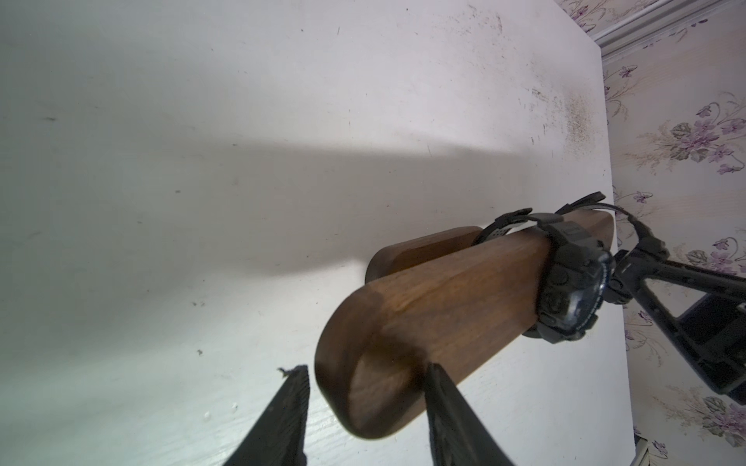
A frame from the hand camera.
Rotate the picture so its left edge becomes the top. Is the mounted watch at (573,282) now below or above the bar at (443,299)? below
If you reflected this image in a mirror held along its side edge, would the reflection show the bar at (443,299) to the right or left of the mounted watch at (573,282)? right
